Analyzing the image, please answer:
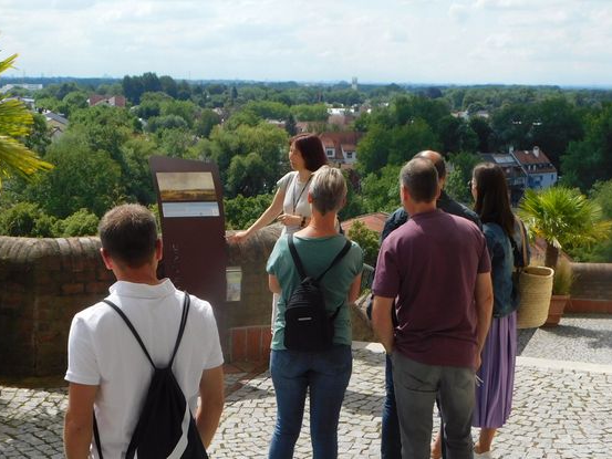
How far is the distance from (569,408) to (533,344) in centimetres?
464

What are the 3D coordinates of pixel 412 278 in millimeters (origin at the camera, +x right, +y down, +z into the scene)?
(453, 208, 3981)

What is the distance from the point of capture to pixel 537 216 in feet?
41.8

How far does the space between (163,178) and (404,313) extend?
2.87m

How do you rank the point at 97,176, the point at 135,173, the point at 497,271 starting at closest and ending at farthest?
the point at 497,271
the point at 97,176
the point at 135,173

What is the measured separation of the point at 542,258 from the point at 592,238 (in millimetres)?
819

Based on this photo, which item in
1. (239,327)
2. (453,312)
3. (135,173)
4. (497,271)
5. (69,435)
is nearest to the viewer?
(69,435)

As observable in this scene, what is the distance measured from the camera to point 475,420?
5181 millimetres

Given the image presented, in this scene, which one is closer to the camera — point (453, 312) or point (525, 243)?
point (453, 312)

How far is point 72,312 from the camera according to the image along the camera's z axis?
22.3 ft

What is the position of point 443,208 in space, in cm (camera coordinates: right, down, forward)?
(68, -10, 463)

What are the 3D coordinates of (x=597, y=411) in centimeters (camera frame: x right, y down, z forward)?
(194, 122, 622)

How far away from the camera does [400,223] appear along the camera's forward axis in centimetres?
459

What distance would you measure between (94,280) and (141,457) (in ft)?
14.1

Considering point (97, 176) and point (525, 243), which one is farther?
point (97, 176)

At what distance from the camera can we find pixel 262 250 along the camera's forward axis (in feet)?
23.8

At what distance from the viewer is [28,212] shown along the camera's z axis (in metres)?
50.7

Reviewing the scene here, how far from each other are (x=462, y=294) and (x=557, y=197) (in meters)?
9.00

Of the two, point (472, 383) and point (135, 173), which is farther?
point (135, 173)

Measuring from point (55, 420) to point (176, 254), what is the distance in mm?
1402

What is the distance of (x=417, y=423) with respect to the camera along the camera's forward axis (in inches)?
163

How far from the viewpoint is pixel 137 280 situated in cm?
269

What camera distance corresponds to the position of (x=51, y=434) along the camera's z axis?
18.0 ft
